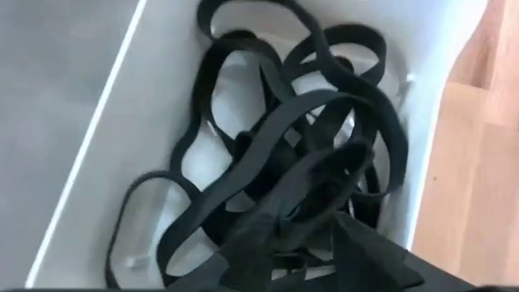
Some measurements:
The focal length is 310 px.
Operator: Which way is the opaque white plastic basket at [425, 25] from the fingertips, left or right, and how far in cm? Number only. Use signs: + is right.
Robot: +6.4
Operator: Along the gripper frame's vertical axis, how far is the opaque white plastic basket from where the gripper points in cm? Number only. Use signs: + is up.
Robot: +7.2
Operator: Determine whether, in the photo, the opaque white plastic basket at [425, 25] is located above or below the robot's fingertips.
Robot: above
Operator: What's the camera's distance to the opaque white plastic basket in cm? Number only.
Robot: 15.5
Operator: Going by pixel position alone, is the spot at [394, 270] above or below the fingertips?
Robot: below
